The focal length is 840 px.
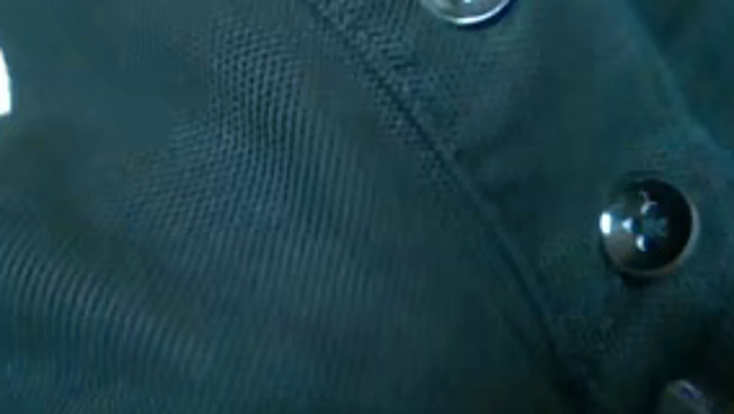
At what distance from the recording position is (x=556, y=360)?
0.321 ft

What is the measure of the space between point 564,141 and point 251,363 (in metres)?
0.043

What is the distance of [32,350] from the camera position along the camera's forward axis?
8.5 cm

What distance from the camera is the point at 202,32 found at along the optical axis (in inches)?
3.79

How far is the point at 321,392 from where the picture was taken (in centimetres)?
8.6

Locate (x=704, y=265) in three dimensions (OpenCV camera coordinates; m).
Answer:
(0.036, 0.006, 0.096)

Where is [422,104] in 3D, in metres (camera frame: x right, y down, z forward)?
(0.006, -0.012, 0.095)

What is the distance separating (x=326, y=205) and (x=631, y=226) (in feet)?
0.115

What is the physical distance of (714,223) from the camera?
9.6cm

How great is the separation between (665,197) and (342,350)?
41 mm

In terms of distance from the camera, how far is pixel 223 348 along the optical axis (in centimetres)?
8.5

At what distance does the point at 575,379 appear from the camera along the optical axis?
0.098 m

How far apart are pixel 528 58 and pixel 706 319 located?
0.034m

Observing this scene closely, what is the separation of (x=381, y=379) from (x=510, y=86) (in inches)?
1.41

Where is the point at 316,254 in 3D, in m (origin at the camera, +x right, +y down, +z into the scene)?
(-0.005, 0.005, 0.089)

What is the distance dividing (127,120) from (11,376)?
30 millimetres

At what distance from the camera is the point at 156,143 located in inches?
3.63

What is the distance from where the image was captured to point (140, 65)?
0.097 metres
